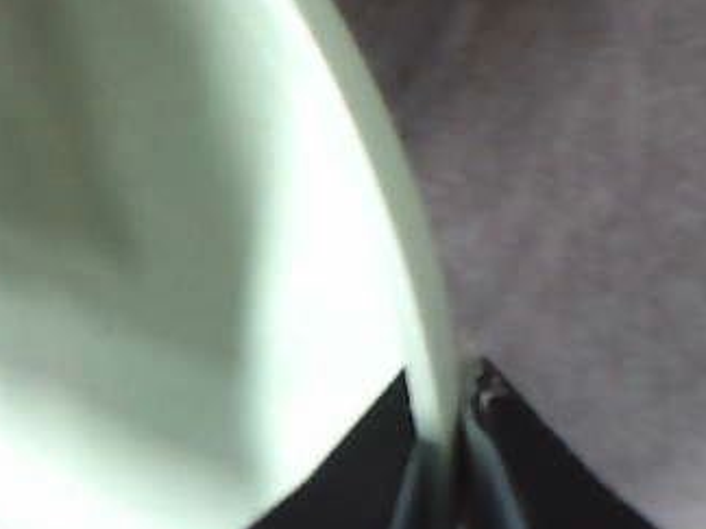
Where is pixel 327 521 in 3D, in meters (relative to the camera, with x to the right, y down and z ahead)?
(-0.002, 0.023, 0.091)

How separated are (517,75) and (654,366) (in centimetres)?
7.8

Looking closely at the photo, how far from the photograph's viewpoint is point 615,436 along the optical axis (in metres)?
0.23

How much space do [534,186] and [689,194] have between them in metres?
0.04

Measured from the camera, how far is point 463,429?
11.4 centimetres

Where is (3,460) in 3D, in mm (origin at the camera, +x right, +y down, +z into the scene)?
(-67, 38, 202)

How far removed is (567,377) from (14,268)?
125 mm

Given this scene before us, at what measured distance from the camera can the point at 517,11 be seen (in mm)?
238

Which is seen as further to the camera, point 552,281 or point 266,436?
point 552,281

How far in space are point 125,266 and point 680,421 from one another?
129 mm

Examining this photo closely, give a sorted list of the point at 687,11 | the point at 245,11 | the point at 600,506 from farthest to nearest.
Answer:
the point at 687,11 → the point at 245,11 → the point at 600,506

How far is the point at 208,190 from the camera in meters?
0.16

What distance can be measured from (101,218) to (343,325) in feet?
0.19

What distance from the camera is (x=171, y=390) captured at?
181 mm

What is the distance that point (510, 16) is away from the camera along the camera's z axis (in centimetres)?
23.9

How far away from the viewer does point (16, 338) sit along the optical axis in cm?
19.7

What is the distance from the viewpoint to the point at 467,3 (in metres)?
0.24

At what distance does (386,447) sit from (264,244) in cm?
5.7

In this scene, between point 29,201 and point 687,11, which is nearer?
point 29,201

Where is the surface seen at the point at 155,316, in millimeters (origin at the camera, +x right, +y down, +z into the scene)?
(-35, 9, 181)

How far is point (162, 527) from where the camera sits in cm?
18.4

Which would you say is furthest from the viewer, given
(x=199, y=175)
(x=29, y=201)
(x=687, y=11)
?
(x=687, y=11)

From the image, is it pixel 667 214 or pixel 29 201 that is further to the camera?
pixel 667 214
